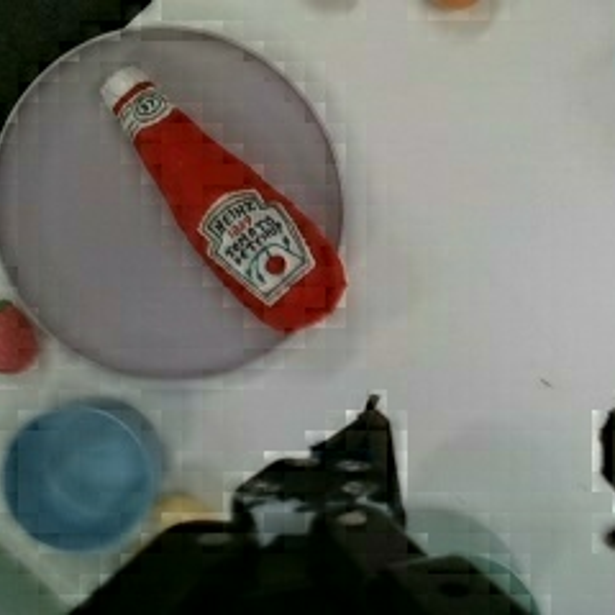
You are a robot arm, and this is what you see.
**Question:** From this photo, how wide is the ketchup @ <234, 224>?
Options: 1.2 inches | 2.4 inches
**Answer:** 2.4 inches

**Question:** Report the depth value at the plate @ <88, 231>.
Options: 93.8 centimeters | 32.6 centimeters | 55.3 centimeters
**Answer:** 55.3 centimeters

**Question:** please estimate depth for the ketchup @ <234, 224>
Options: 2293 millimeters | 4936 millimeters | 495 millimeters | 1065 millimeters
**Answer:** 495 millimeters

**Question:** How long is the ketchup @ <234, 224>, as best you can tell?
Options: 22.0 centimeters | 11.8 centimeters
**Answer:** 22.0 centimeters

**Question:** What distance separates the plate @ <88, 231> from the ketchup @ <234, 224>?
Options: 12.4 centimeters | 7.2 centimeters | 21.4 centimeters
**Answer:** 12.4 centimeters

